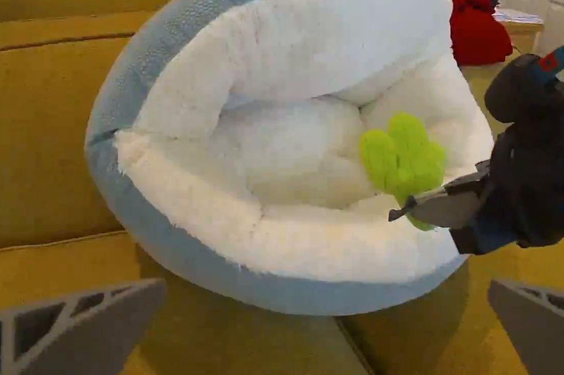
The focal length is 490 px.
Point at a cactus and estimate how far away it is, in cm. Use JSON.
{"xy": [405, 156], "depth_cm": 39.5}
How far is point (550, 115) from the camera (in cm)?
27.9
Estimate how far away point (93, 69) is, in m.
0.622
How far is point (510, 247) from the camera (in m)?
0.665
